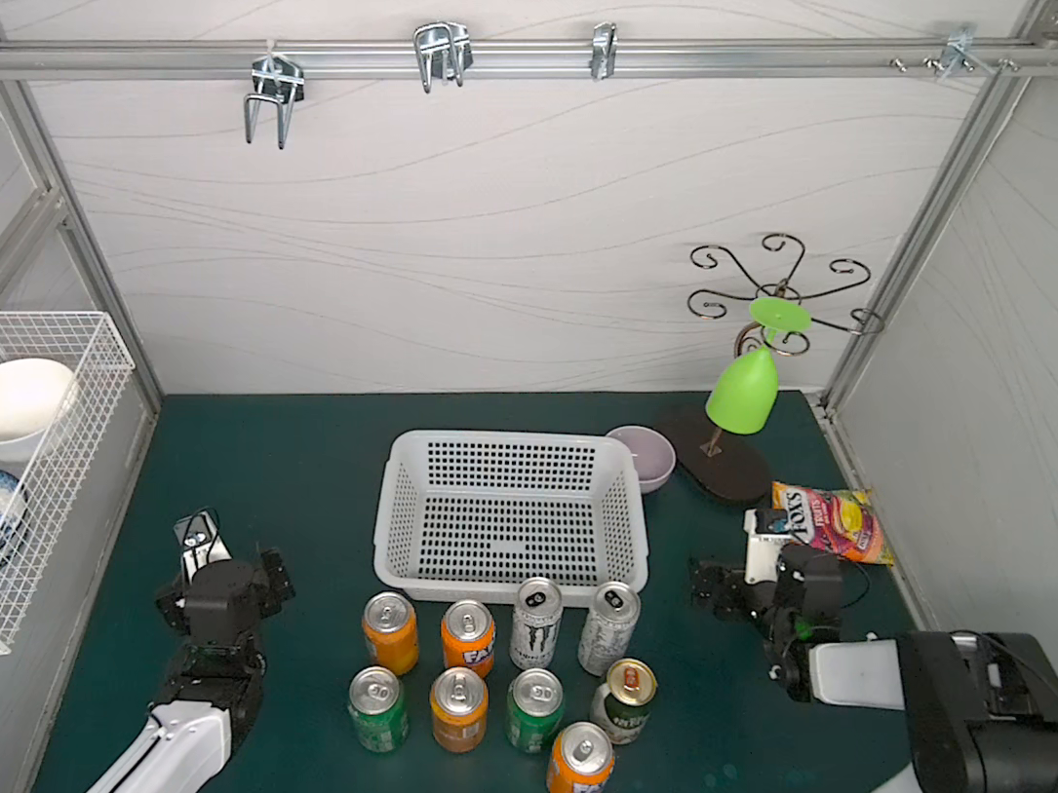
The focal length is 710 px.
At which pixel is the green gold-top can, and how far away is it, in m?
(619, 703), 0.788 m
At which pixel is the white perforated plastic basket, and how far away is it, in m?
(452, 501), 1.102 m
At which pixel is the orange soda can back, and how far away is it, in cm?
(460, 695), 78.8 cm
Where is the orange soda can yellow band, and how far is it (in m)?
(392, 628), 0.845 m
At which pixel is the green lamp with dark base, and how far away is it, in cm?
(732, 465), 114.0 cm
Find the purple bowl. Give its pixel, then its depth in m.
(654, 453), 1.121 m
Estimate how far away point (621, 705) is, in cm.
78.8
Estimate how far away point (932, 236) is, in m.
1.020
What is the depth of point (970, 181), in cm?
95.5
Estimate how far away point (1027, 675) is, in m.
0.501
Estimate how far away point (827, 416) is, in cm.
127.6
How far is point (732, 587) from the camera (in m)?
0.882
